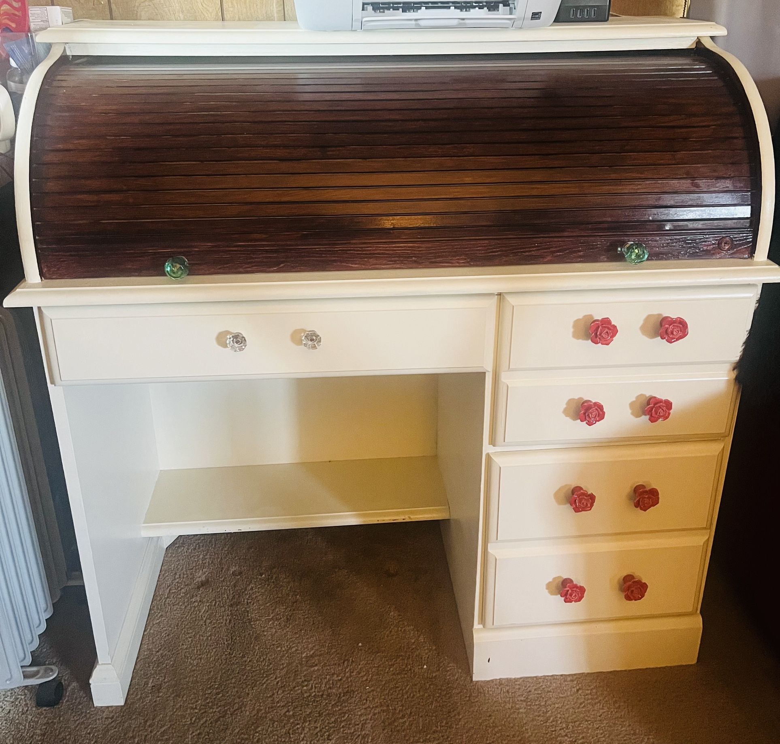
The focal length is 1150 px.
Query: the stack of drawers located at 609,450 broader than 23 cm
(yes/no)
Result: Yes.
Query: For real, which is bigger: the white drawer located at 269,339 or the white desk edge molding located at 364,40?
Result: The white desk edge molding.
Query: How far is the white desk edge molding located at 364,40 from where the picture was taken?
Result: 184 cm.
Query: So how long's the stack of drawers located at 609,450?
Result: 55 cm.
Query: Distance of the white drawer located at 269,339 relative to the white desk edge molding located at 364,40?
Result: 51 cm.
